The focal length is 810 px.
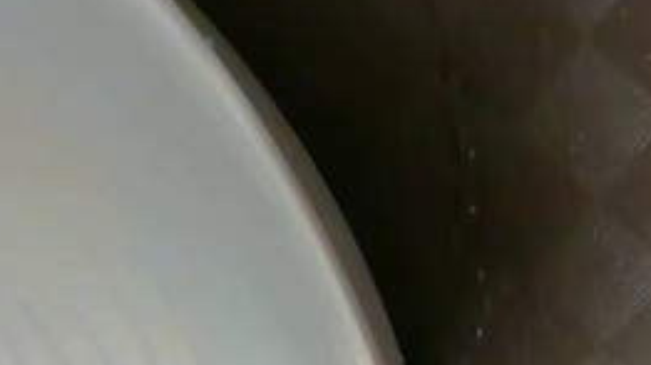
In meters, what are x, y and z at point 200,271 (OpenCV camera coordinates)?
(-0.015, 0.011, 0.100)

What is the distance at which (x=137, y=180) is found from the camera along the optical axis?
3.97 inches

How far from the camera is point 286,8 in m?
0.10

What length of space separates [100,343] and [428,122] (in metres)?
0.05

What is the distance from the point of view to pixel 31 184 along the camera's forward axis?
106 millimetres

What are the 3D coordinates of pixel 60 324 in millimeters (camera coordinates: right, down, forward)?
(-34, 19, 109)

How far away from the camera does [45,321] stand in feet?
0.36

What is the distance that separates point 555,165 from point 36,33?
0.06 m

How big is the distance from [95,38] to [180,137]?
0.01 metres

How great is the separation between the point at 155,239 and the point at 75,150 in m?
0.01

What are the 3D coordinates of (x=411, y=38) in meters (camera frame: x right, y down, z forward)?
(0.010, -0.016, 0.094)

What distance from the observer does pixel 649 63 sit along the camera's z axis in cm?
8.5

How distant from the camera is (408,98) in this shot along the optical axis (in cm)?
9.6

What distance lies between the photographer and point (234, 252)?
0.322 feet

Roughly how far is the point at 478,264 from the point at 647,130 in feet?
0.08

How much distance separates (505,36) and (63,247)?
6.1 centimetres

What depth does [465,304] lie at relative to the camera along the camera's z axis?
99mm

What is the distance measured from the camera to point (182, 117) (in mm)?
97
